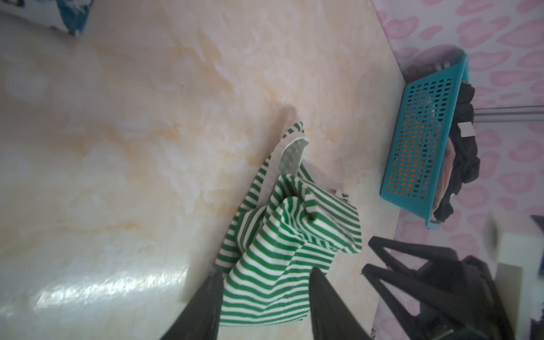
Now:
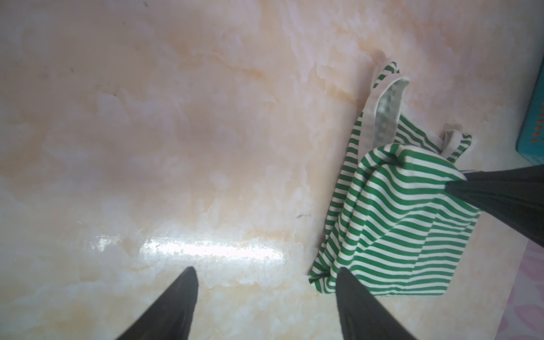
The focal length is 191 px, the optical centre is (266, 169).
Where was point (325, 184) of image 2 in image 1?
hidden
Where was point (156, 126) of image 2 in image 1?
out of view
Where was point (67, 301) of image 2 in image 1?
out of view
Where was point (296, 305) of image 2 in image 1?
out of view
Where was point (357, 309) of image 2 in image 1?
on the gripper
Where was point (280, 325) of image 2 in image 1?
out of view
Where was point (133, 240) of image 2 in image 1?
out of view
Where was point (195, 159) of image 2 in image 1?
out of view
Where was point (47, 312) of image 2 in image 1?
out of view
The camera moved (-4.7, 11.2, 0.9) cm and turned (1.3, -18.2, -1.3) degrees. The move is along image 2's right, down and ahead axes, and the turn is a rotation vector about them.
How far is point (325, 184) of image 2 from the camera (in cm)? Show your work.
Match in image 1: hidden, so can't triangulate
Estimated depth ≈ 19.5 cm
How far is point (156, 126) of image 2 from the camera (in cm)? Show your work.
Match in image 1: out of view, so can't triangulate
Estimated depth ≈ 13.3 cm
